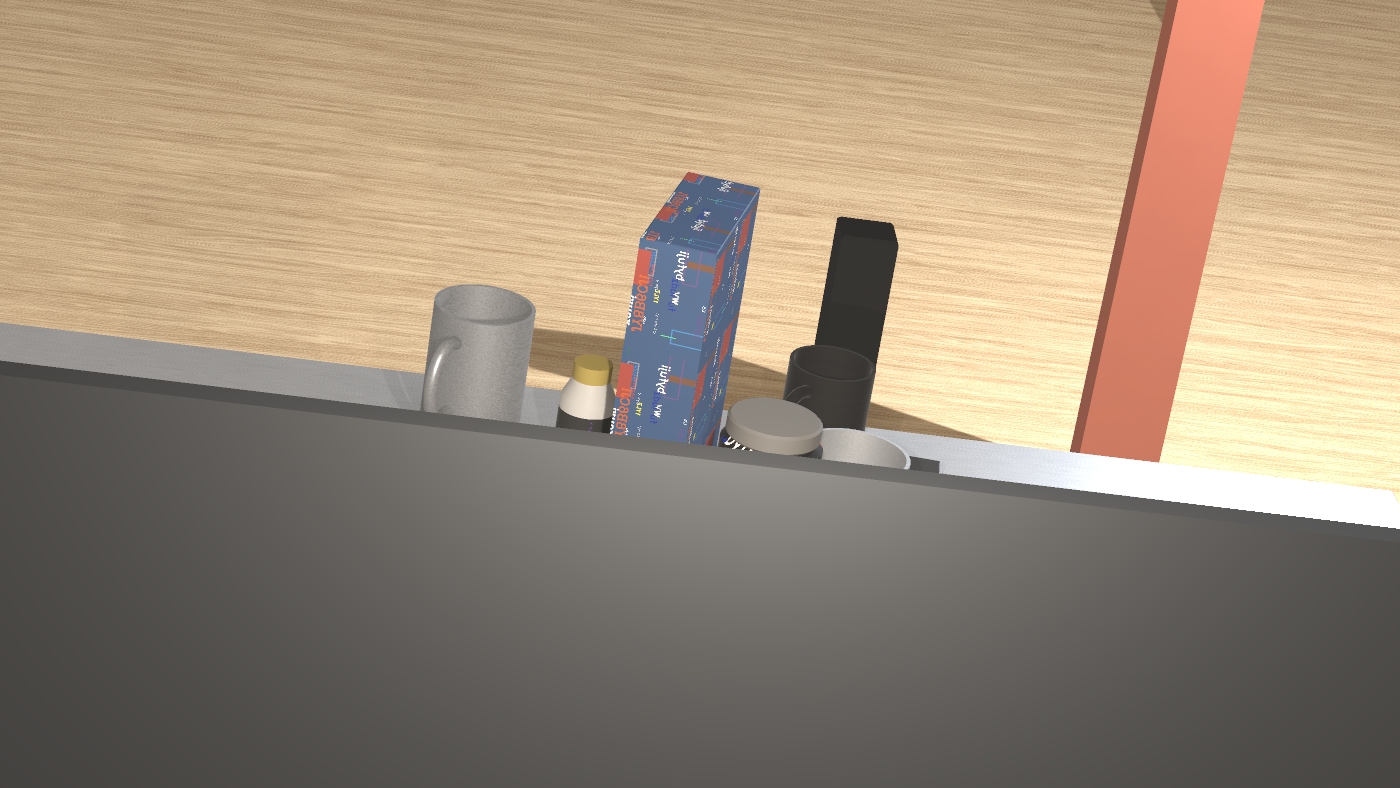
Q1. What's the z-distance of the mug at 478,353 from the camera? In m, please.
A1. 2.64 meters, roughly.

Q2. The box at 685,312 further away than pixel 809,635?
A2. Yes.

Q3. how far away is pixel 586,384 from the camera in this shot
In m, please.
A3. About 2.62 meters.

Q4. What's the depth to pixel 573,375? In m, please.
A4. Roughly 2.63 meters.

Q5. does pixel 868,394 sit closer to the lens than pixel 774,383 does
A5. Yes.

Q6. How do pixel 990,692 and pixel 718,417 compare, which is closer to the camera?
A6. Pixel 990,692 is in front.

